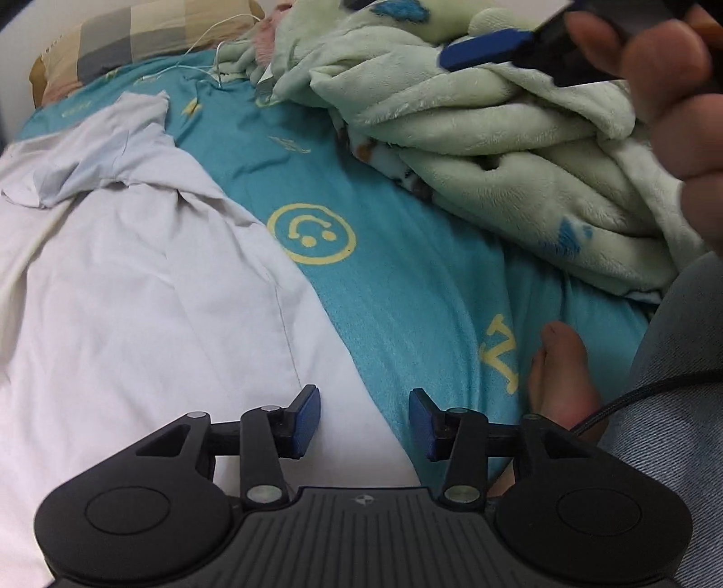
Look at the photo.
Operator: Does the camera see the pale lilac-white cotton garment at <135, 281> at a greater distance than the heaped pale green fleece blanket at <519, 149>?
Robot: no
Operator: I'd like the distance from the camera to point <395, 84>.
Robot: 237 mm
Operator: What's the depth to point <153, 352>?
Robot: 159 mm
Operator: Between point <131, 415> and point <251, 334>, what's closest to the camera?
Robot: point <131, 415>
Operator: Work out how far point <88, 429> is from the camera's viewpoint.
Robot: 119 mm
Operator: Please report the distance between the lens and point <445, 363>.
Robot: 197 mm
Operator: What depth does the camera see point <349, 433> at?
Robot: 160 mm
Operator: Estimate the true distance between the heaped pale green fleece blanket at <519, 149> and the pale lilac-white cotton garment at <135, 281>.
Robot: 318 mm
